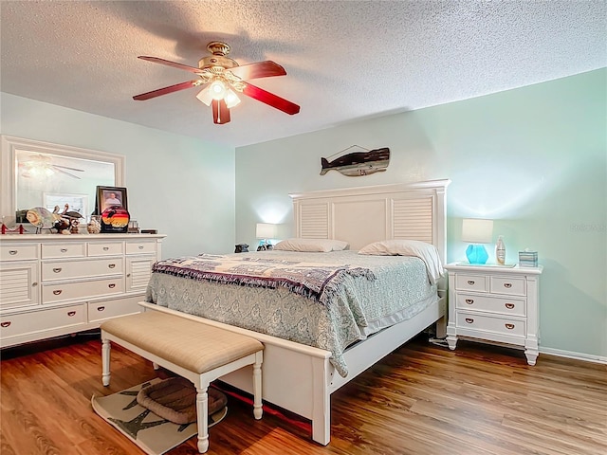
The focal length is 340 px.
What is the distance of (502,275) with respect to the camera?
113 inches

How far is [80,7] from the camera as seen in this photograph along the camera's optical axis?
198 cm

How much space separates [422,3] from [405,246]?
192 centimetres

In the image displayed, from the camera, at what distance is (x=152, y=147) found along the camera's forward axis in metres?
4.43

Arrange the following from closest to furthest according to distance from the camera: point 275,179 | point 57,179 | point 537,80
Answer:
point 537,80
point 57,179
point 275,179

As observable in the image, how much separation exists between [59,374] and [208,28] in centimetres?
276

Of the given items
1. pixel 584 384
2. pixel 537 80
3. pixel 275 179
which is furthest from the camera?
pixel 275 179

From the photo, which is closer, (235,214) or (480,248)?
(480,248)

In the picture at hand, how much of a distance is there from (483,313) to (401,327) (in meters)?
0.94

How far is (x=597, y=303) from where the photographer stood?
2816mm

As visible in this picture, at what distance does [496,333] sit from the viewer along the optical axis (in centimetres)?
291

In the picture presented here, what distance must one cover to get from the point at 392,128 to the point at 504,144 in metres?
1.18

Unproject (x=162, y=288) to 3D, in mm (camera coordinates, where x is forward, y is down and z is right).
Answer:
(2748, 495, -1140)

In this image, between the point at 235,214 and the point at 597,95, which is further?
the point at 235,214

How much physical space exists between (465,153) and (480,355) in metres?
1.94

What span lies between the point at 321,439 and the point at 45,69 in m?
3.39

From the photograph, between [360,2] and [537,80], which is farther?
[537,80]

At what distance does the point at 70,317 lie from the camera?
325cm

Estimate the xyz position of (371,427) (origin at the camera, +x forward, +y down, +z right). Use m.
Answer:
(1.90, 1.12, 0.38)

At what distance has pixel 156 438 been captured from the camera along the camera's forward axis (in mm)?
1788

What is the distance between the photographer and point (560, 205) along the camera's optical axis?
2.97 metres

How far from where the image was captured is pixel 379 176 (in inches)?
159

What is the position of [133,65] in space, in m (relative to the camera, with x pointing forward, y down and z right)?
(2.69, -1.28, -1.35)
